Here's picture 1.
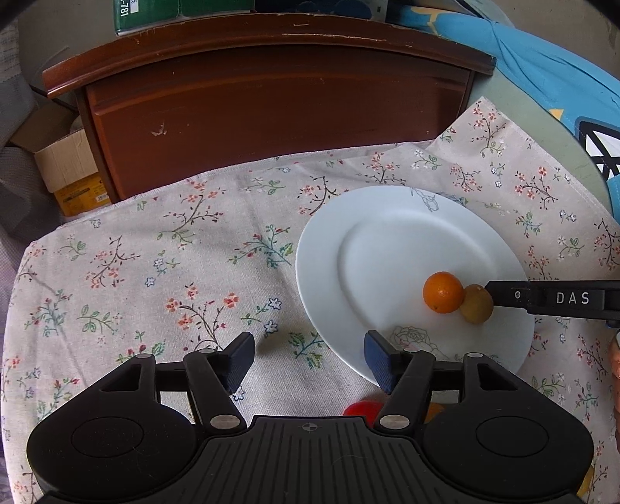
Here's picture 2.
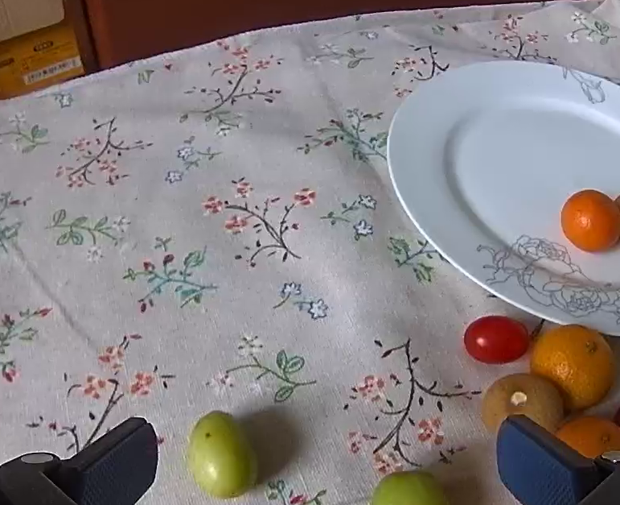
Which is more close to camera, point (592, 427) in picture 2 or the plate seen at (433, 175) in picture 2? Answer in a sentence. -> For point (592, 427) in picture 2 versus the plate seen at (433, 175) in picture 2, closer to the camera is point (592, 427) in picture 2.
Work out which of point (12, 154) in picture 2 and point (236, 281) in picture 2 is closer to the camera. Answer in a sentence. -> The nearer to the camera, of point (12, 154) in picture 2 and point (236, 281) in picture 2, is point (236, 281) in picture 2.
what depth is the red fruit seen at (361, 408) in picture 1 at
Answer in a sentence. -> The distance between the lens and the red fruit seen at (361, 408) in picture 1 is 0.143 meters.
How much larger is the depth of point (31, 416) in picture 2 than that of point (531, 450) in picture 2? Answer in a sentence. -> The depth gap between point (531, 450) in picture 2 and the farther point (31, 416) in picture 2 is 0.104 meters.
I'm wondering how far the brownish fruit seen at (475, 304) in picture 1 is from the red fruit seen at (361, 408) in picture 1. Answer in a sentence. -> distance from the red fruit seen at (361, 408) in picture 1 to the brownish fruit seen at (475, 304) in picture 1 is roughly 0.109 meters
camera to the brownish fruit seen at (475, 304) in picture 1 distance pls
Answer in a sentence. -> In camera coordinates, the brownish fruit seen at (475, 304) in picture 1 has a depth of 0.179 meters.
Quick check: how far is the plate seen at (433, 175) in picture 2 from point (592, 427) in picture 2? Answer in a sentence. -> The plate seen at (433, 175) in picture 2 and point (592, 427) in picture 2 are 0.148 meters apart.
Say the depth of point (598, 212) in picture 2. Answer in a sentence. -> The camera's distance to point (598, 212) in picture 2 comes out to 0.254 meters.
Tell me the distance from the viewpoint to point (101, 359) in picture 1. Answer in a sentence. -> Point (101, 359) in picture 1 lies at roughly 0.156 meters from the camera.
